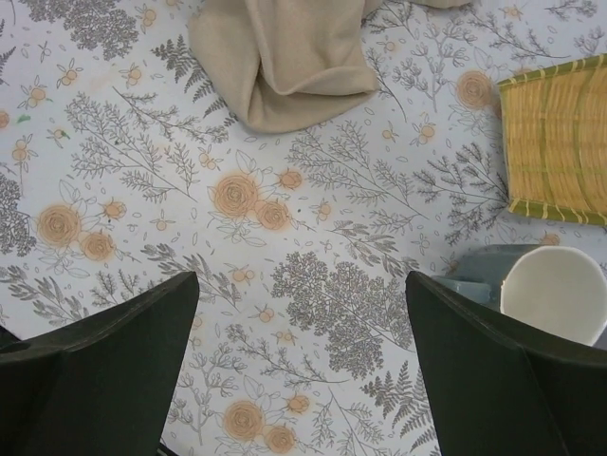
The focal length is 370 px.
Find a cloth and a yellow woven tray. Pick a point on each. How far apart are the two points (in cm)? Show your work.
Cloth: pixel (283, 61), depth ≈ 34.4 cm
Yellow woven tray: pixel (555, 104), depth ≈ 36.1 cm
Gap across the image ≈ 26.8 cm
Depth gap = 36.1 - 34.4 = 1.7 cm
Straight-line distance = √(gap across the image² + depth gap²) = √(26.8² + 1.7²) = 26.9 cm
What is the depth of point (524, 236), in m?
0.378
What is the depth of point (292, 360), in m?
0.365
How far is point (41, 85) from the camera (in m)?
0.354
